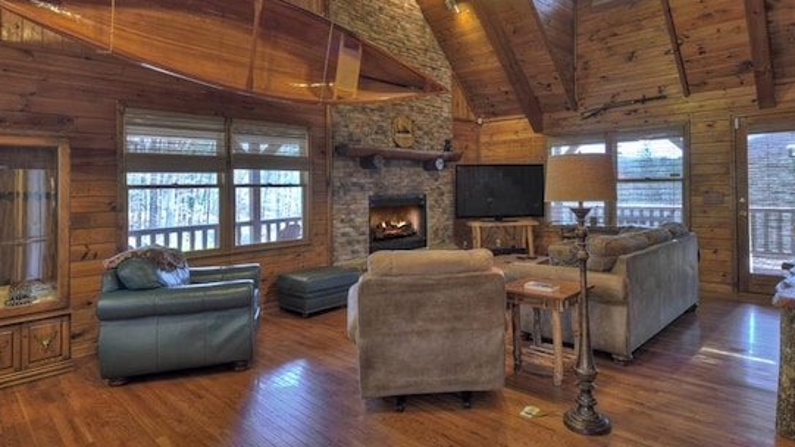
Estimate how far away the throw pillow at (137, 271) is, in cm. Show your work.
Edge pixels: (116, 273), (160, 274)
Real size ≈ 31.3 cm
Size in the image = sqrt((160 - 116)^2 + (274 - 273)^2) = 44 px
Focal length ≈ 450 px
Distance from the camera = focal length * real size / size in the image = 450 * 31.3 / 44 = 320.1 cm
